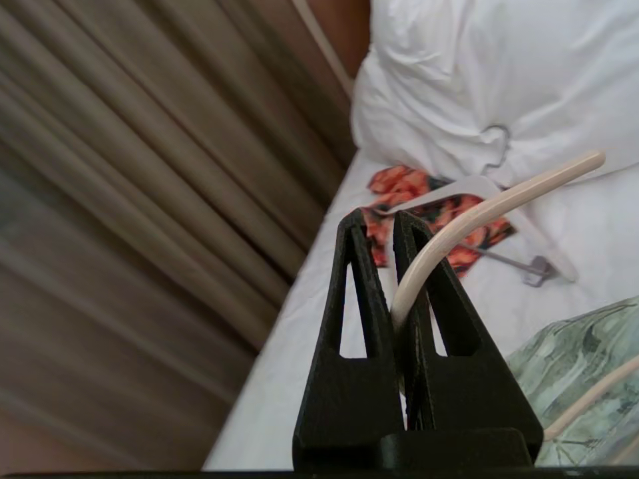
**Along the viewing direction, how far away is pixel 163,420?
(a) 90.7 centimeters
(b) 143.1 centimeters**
(b)

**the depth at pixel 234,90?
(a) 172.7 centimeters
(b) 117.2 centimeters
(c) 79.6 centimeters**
(a)

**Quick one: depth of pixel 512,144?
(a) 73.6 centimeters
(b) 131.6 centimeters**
(a)

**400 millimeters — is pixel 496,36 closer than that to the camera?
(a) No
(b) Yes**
(a)

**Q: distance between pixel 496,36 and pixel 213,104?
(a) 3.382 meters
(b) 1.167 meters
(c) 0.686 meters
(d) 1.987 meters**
(b)

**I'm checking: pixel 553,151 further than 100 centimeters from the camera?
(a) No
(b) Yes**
(a)

